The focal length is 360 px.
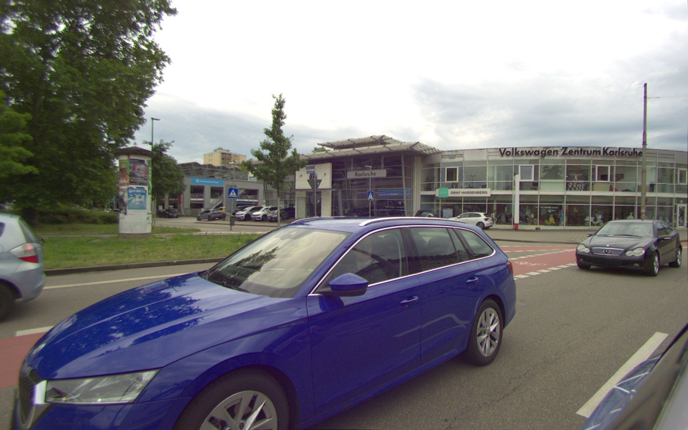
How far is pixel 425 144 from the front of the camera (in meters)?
32.0

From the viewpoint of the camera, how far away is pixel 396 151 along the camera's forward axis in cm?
3431

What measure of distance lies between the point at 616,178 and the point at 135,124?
3986cm

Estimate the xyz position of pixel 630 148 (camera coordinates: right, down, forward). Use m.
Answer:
(25.85, -5.30, 31.57)

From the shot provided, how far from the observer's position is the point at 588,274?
8.97 metres

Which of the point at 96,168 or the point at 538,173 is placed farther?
the point at 538,173

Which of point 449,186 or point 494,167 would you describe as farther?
point 449,186

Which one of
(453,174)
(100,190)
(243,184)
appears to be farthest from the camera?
(243,184)

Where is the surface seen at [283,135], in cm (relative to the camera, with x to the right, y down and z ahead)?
(-265, -343, 1682)

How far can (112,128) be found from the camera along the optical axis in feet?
65.4

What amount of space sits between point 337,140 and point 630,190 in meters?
31.3

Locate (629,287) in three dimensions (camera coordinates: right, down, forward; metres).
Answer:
(6.00, 1.53, 7.37)

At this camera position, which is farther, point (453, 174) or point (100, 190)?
point (453, 174)

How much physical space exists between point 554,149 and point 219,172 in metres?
66.0

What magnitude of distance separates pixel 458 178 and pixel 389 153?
896 cm

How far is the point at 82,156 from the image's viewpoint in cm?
2380

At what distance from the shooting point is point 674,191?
32532mm

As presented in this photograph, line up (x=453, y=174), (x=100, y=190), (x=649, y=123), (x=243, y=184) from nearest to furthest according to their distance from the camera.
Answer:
(x=100, y=190)
(x=649, y=123)
(x=453, y=174)
(x=243, y=184)

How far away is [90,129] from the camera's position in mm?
23158

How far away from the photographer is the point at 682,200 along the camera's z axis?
34.7 metres

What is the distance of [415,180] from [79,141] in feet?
93.3

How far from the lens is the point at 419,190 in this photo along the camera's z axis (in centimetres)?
3681

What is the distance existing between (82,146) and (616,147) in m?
42.9
